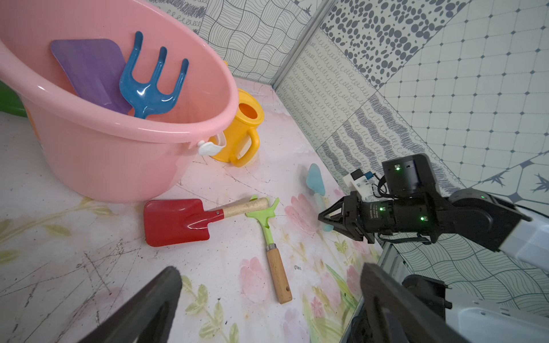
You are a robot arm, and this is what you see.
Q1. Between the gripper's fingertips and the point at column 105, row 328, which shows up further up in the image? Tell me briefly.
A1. The gripper's fingertips are further up in the image.

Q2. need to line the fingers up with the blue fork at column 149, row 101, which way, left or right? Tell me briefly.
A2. Should be left.

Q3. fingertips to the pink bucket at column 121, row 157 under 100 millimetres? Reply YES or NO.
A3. NO.

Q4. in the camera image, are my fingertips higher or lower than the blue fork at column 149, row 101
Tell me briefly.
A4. In the camera image, the fingertips appear lower than the blue fork at column 149, row 101.

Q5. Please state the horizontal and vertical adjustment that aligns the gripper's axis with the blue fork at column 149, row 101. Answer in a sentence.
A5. The in-plane displacement from the gripper axis to the blue fork at column 149, row 101 amounts to 171 millimetres left and 42 millimetres up.

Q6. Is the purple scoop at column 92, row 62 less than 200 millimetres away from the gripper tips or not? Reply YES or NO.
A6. NO.

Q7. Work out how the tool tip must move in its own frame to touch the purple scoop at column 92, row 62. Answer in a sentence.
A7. Go 223 millimetres left, 89 millimetres up and 207 millimetres forward.

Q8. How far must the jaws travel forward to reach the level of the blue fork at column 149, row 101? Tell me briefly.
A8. Estimated 219 millimetres.

